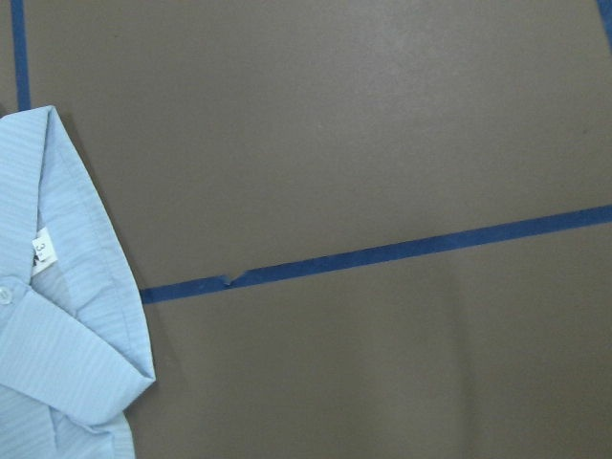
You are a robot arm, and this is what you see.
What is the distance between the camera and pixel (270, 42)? 0.301 m.
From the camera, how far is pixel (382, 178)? 0.280 m.
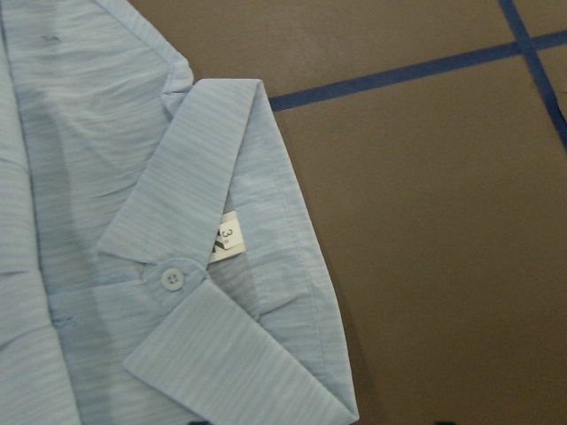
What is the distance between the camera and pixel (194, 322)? 0.224 m.
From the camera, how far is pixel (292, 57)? 0.267 m.
